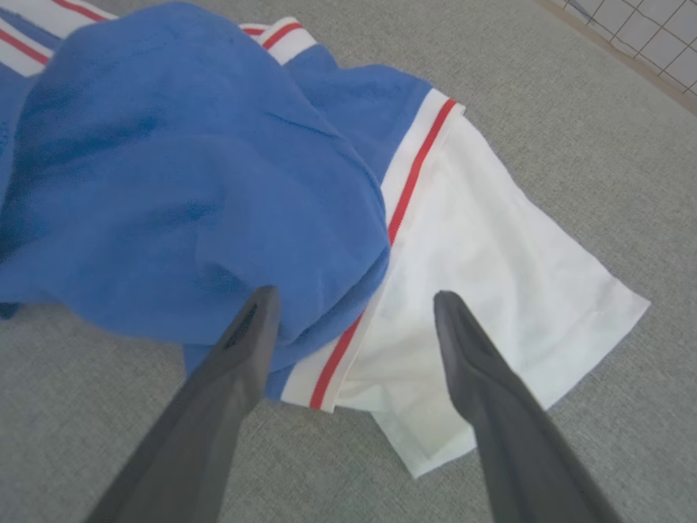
- For this image, is the spot at (579,144) less than 31 cm away from the camera? Write 1 for yes and 0 for no.
- 1
- For this image, is the spot at (565,268) less than 40 cm away from the camera? Write 1 for yes and 0 for no.
- 1
- For this image, is the spot at (555,3) less than 40 cm away from the camera? Write 1 for yes and 0 for no.
- 0
- For this image, is the spot at (52,466) less than 30 cm away from the camera? Write 1 for yes and 0 for no.
- 1
- For this image, is the spot at (378,216) less than 10 cm away from the camera? Write 1 for yes and 0 for no.
- 0
- For this image, is the spot at (90,469) less than 7 cm away from the camera? Write 1 for yes and 0 for no.
- 0
- Estimate, in the real 3D scene, the distance from the spot at (52,466) to the spot at (579,144). A rough figure will do.
- About 29 cm
- distance camera the spot at (207,160)
A rough figure will do.
- About 14 cm
